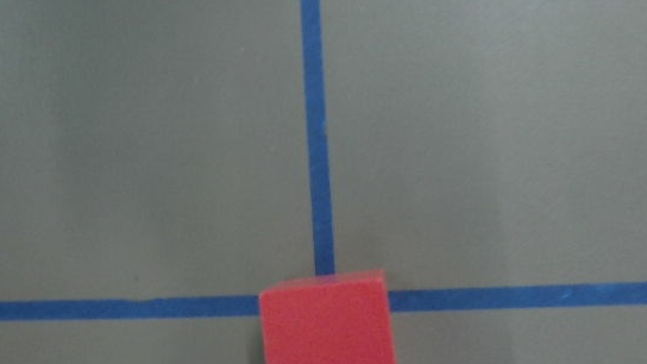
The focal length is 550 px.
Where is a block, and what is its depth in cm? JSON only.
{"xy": [327, 330], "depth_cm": 21.9}
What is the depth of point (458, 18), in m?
0.27
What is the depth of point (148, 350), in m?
0.28
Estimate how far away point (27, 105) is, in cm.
30.3
